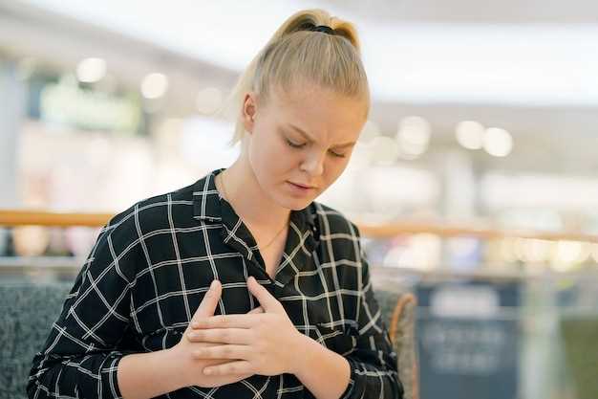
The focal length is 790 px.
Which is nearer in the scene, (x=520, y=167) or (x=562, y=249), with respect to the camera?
(x=562, y=249)

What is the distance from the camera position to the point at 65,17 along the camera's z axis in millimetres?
7293

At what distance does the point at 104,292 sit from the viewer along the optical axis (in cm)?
126

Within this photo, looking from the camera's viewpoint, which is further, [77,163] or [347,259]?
[77,163]

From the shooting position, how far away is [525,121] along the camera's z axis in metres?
11.3

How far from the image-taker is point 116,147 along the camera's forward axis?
32.4 feet

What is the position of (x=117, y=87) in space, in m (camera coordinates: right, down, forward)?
(-2.20, -1.36, 9.59)

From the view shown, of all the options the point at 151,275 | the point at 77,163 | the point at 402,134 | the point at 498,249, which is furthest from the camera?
the point at 402,134

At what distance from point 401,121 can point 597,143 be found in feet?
9.96

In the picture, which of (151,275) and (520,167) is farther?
(520,167)

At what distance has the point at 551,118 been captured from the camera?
1116cm

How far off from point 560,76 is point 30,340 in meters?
10.0

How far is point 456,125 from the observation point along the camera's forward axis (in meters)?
12.1

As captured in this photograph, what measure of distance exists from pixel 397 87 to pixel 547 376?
785 centimetres

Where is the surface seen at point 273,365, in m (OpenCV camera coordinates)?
(-0.04, 0.25, 1.20)

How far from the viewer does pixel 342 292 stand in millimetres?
1407

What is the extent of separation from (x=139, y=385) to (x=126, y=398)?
39 mm

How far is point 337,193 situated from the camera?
14.2m

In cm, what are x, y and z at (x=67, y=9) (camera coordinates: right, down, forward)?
(-212, -174, 723)

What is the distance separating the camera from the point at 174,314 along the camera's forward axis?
1.27 metres

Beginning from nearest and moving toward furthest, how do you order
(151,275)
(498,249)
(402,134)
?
(151,275)
(498,249)
(402,134)

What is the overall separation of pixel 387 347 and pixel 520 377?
3093 millimetres

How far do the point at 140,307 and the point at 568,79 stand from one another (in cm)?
1033
